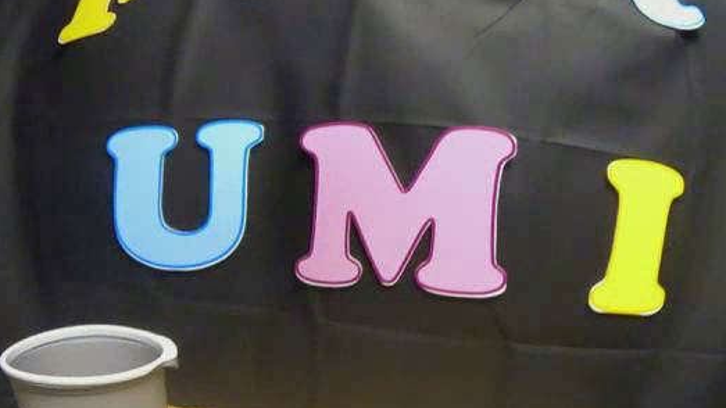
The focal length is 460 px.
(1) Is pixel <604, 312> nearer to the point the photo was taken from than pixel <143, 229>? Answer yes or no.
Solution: Yes.
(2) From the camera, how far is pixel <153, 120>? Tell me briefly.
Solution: Looks like 75.3 cm.
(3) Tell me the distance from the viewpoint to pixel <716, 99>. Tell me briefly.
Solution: Depth: 64.2 cm.
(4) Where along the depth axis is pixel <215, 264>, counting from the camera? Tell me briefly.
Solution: The camera is 72.1 cm from pixel <215, 264>.
